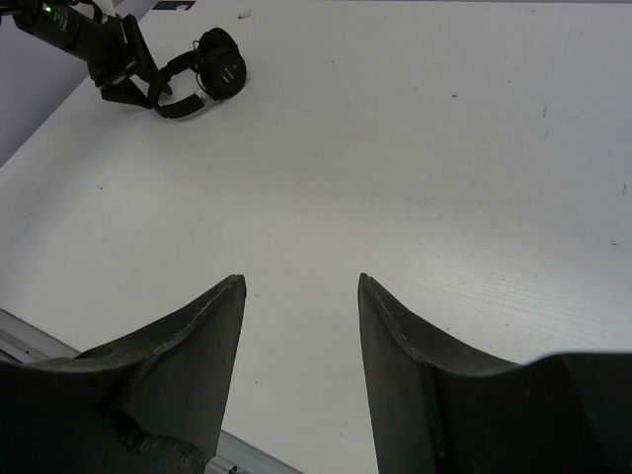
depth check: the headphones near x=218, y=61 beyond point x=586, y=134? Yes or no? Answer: Yes
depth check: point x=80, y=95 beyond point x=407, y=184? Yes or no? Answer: Yes
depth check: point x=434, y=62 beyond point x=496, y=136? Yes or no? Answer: Yes
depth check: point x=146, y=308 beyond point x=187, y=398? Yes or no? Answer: Yes
